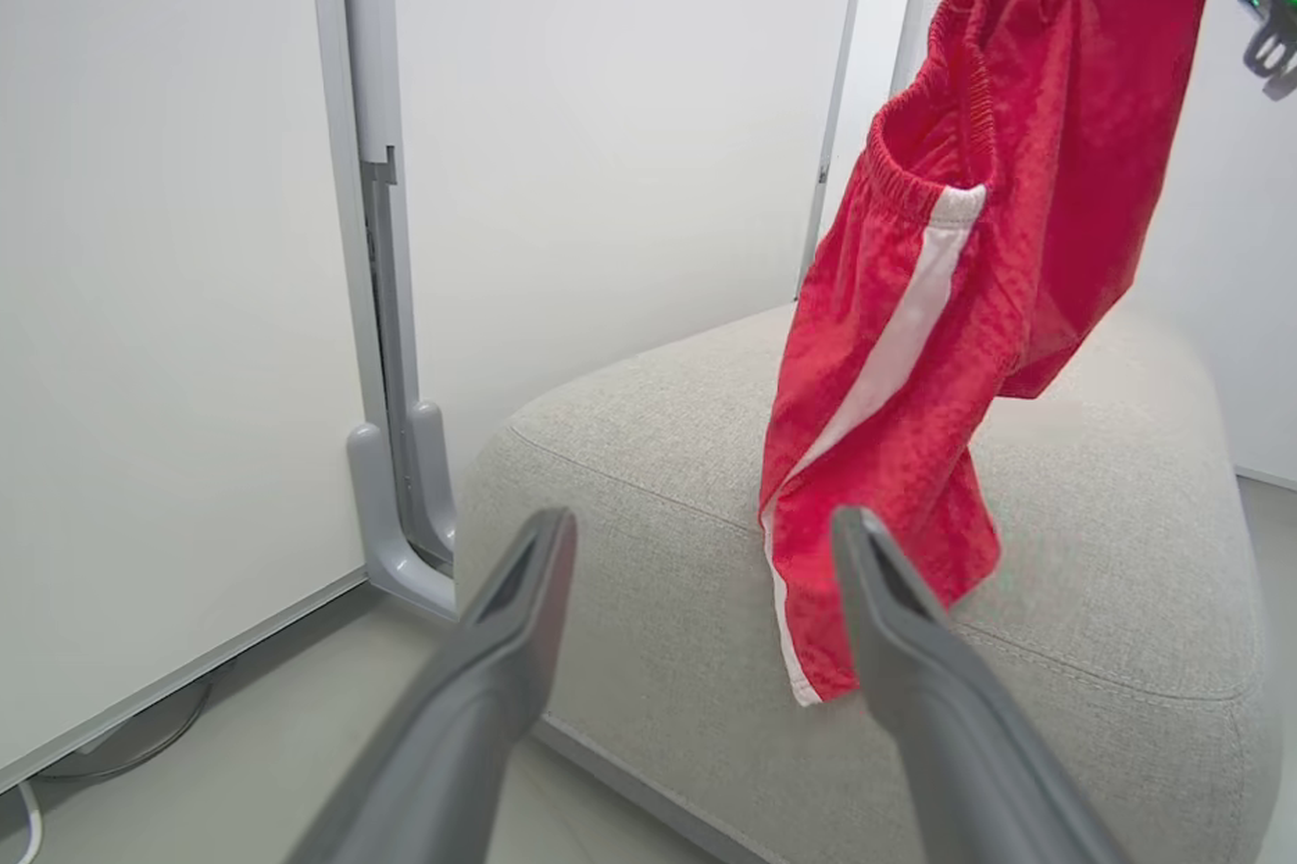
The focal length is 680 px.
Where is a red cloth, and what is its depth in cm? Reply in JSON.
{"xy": [976, 259], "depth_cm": 29.2}
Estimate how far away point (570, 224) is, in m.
0.862
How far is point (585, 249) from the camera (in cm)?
90.7
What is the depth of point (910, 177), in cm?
27.6
